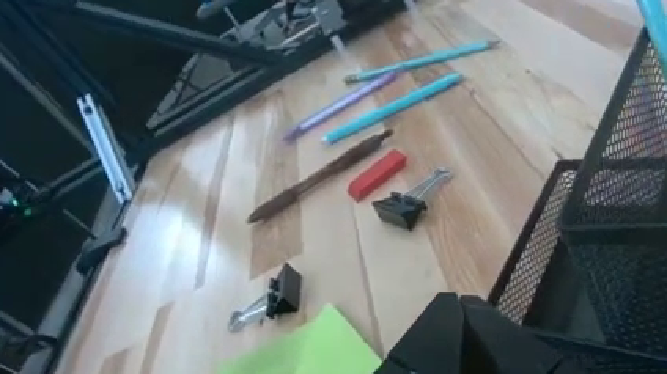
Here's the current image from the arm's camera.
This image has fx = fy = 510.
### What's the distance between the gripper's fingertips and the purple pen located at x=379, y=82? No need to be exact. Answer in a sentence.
The purple pen located at x=379, y=82 lies roughly 45 centimeters from the fingertips.

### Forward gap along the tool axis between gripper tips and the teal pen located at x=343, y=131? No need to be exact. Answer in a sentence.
The fingertips would draw level with the teal pen located at x=343, y=131 after a forward move of 38 centimeters.

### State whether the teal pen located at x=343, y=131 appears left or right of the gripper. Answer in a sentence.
The teal pen located at x=343, y=131 lies to the gripper's left.

